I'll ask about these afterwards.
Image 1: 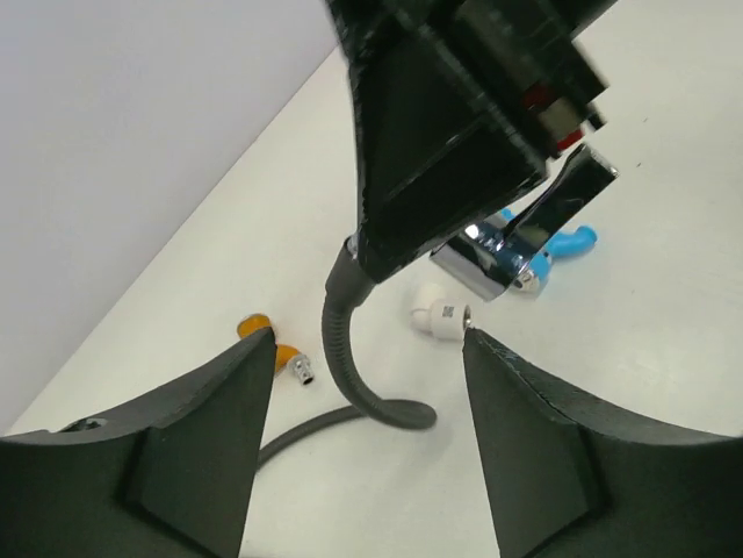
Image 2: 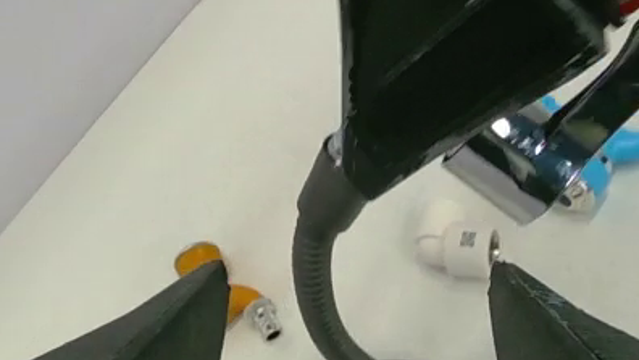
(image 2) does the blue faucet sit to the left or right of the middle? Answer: right
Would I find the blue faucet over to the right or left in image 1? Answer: right
